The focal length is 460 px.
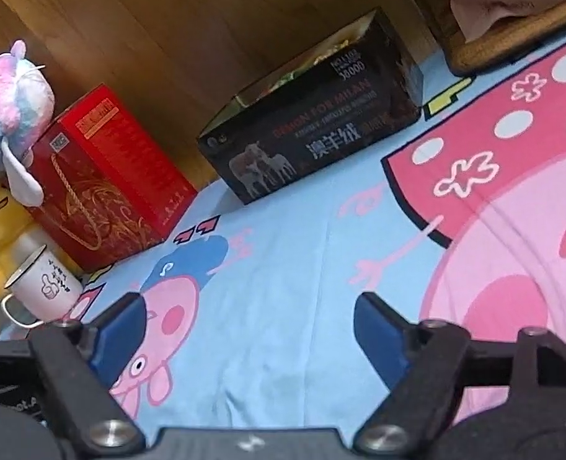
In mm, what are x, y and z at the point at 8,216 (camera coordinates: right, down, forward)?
(-372, -13, 550)

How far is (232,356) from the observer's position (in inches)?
12.28

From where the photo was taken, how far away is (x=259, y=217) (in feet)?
1.375

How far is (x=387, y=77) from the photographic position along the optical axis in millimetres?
339

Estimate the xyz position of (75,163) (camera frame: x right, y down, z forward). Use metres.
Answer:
(-0.235, -0.074, 0.484)

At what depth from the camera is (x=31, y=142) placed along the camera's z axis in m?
0.496

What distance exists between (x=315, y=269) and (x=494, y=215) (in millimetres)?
130

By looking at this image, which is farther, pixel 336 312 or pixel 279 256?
pixel 279 256

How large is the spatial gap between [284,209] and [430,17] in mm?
242

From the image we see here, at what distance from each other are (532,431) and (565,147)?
9.14 inches

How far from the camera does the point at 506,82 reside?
30.9cm

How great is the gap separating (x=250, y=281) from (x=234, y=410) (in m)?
0.115

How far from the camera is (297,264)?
0.337 metres

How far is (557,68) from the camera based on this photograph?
0.905ft

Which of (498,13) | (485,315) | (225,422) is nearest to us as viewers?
(485,315)

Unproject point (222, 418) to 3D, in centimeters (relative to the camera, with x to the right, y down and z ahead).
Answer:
(-3.6, 12.0, 27.3)

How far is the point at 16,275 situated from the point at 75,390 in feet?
1.846

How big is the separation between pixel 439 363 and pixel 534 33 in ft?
1.086

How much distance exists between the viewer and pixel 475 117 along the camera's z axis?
0.309 meters

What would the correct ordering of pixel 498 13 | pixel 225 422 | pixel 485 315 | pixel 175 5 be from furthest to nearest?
pixel 175 5, pixel 498 13, pixel 225 422, pixel 485 315

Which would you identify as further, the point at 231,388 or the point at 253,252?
the point at 253,252

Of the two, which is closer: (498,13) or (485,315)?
(485,315)

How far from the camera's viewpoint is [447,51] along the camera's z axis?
402mm
